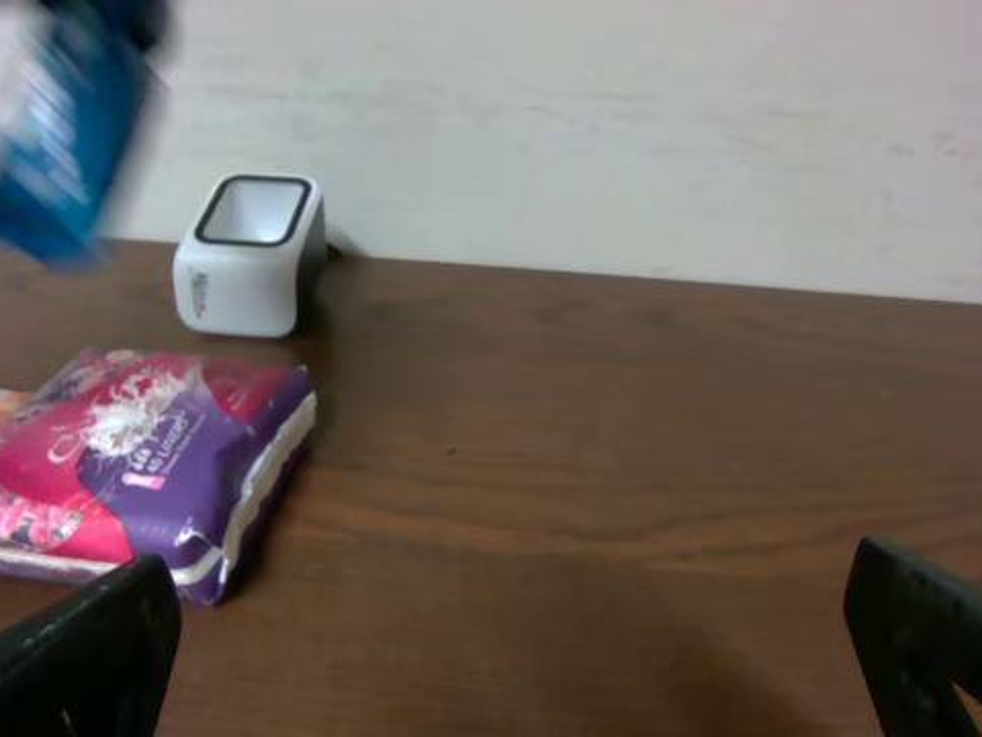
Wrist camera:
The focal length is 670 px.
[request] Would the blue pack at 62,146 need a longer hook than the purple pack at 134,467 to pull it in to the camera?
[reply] No
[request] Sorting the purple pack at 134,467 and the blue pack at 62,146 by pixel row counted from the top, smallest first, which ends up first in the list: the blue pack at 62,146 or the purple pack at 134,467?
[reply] The blue pack
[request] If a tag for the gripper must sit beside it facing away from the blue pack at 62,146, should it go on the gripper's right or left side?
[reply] Right
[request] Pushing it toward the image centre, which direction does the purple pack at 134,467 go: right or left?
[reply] Right
